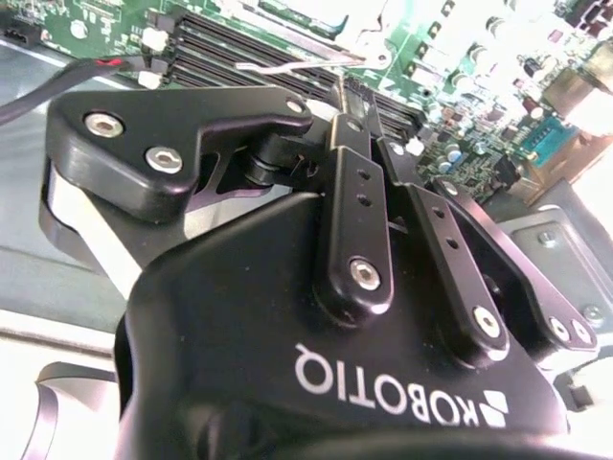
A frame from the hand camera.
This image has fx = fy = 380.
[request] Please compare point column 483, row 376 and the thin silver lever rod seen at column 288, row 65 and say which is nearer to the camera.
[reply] Point column 483, row 376.
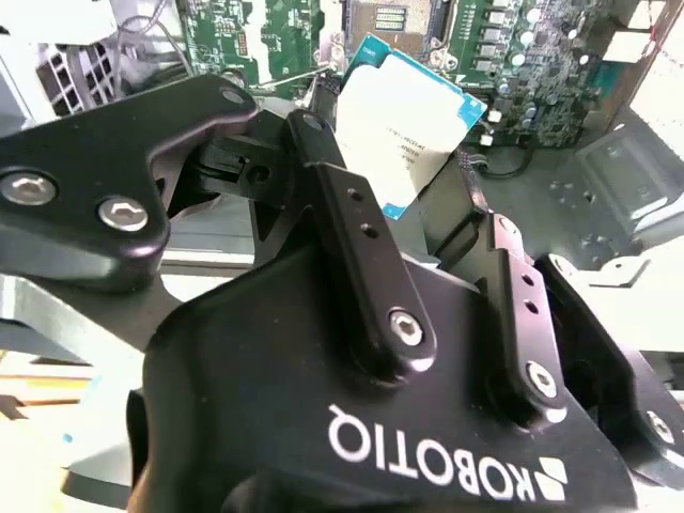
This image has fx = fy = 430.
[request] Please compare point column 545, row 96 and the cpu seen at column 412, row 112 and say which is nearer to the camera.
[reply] The cpu seen at column 412, row 112.
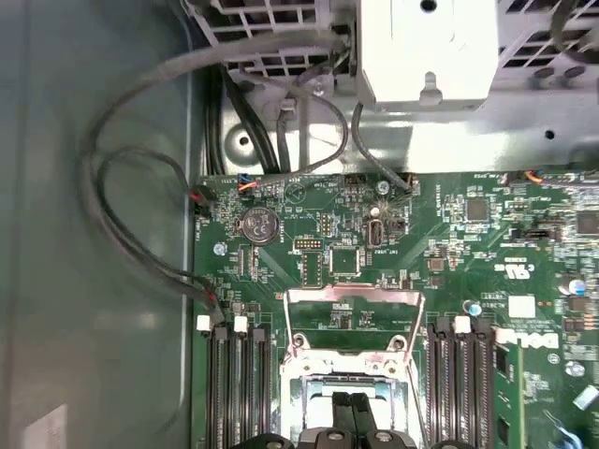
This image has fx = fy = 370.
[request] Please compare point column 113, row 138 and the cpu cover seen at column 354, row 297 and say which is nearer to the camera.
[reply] Point column 113, row 138.
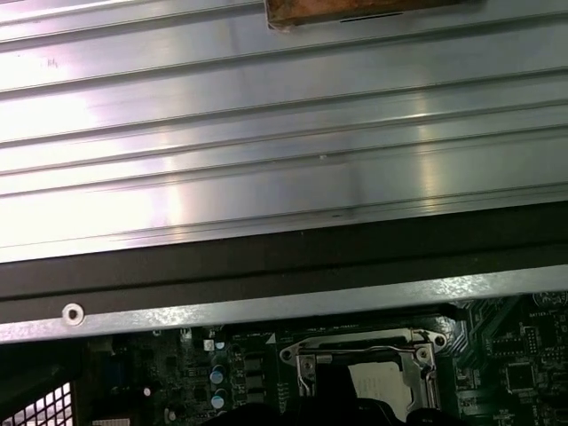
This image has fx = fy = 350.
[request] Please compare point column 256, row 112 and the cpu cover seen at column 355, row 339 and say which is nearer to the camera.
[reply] The cpu cover seen at column 355, row 339.
